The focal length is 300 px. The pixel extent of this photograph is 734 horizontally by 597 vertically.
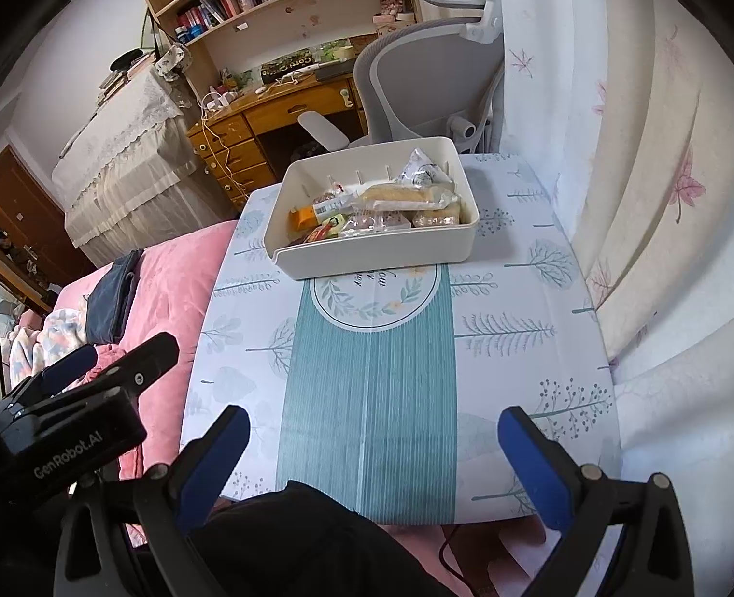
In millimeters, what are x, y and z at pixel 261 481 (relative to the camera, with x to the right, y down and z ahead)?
(-146, 244, 328)

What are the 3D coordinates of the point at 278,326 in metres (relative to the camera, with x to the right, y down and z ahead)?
(-0.139, 0.042, 0.450)

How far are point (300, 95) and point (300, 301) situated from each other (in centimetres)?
103.2

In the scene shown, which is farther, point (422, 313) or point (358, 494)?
point (422, 313)

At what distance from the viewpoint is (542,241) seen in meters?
0.421

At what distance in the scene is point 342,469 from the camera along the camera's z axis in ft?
1.049

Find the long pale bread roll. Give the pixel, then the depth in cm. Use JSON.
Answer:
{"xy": [397, 195], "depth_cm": 39.9}

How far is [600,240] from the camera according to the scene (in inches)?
11.77

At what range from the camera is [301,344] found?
423 mm

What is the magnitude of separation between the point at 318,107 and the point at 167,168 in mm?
819

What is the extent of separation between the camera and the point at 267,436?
361 millimetres

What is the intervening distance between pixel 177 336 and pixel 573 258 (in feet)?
2.997

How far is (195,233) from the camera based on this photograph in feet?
2.931

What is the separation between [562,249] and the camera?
0.405 metres

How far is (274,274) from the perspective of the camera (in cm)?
51.0

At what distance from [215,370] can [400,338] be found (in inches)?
12.13

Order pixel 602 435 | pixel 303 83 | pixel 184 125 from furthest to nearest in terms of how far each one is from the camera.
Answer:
1. pixel 184 125
2. pixel 303 83
3. pixel 602 435

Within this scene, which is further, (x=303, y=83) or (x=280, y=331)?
(x=303, y=83)
